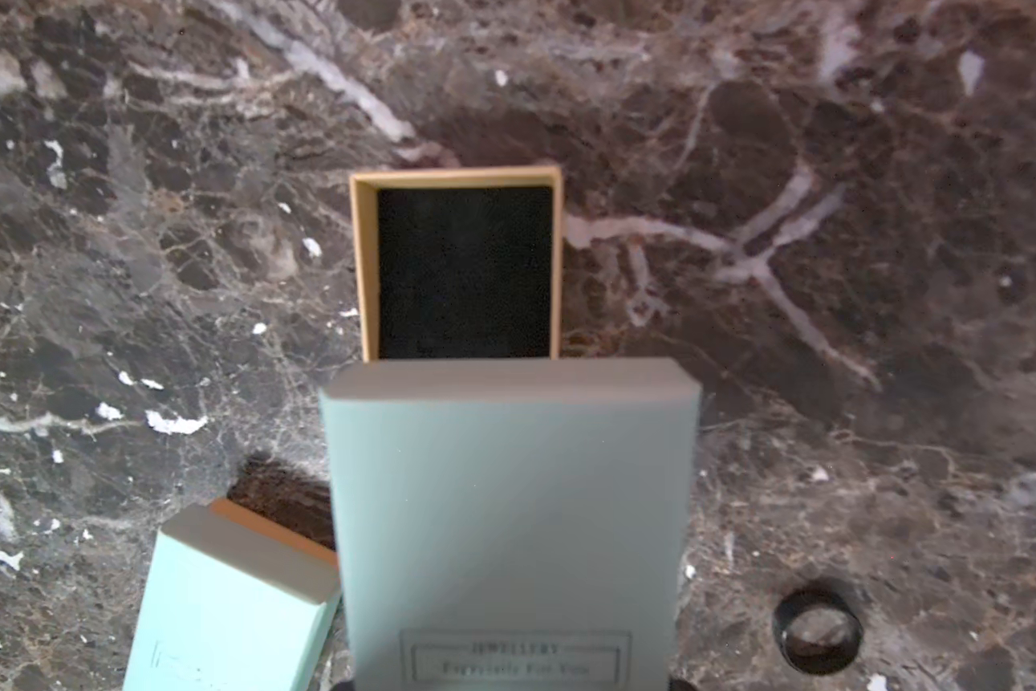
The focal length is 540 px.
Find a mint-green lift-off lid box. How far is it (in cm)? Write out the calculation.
Location: (240, 597)
Edge pixels: (139, 617), (310, 679)
Span in pixels = √((310 − 139)² + (679 − 617)²) = 182 px
True span ≈ 5.3 cm
Depth = focal length × true span ÷ span in pixels = 540 × 5.3 ÷ 182 = 15.7 cm
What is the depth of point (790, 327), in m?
0.145
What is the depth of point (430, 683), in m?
0.084
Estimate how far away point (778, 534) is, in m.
0.159
